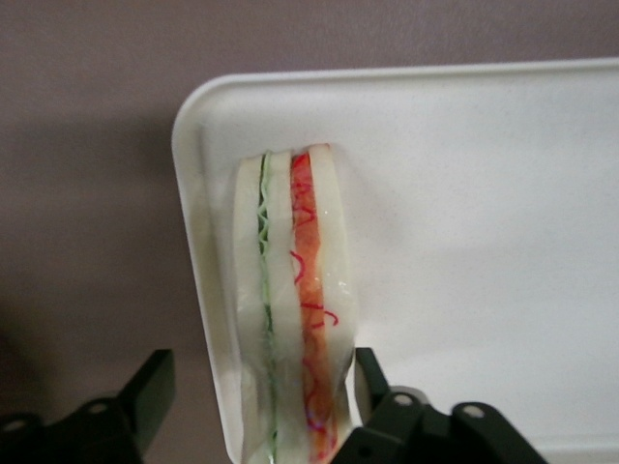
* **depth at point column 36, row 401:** 10.0 in
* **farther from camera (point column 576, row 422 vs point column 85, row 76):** Point column 576, row 422
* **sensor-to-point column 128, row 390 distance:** 4.6 in
